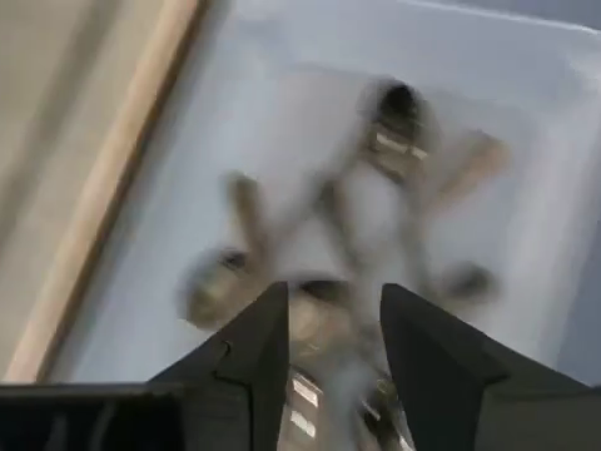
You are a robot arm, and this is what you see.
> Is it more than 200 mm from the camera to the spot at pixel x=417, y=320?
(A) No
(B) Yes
(A) No
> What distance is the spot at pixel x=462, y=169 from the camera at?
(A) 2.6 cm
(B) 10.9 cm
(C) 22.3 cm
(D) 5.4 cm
(C) 22.3 cm
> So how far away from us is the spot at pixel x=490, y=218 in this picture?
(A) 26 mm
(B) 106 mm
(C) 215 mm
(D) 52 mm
(C) 215 mm
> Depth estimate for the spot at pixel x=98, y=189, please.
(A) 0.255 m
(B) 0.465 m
(A) 0.255 m
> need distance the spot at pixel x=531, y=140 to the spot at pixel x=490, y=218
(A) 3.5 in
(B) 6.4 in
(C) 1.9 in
(C) 1.9 in
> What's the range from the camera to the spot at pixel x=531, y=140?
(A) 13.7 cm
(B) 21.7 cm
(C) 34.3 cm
(B) 21.7 cm
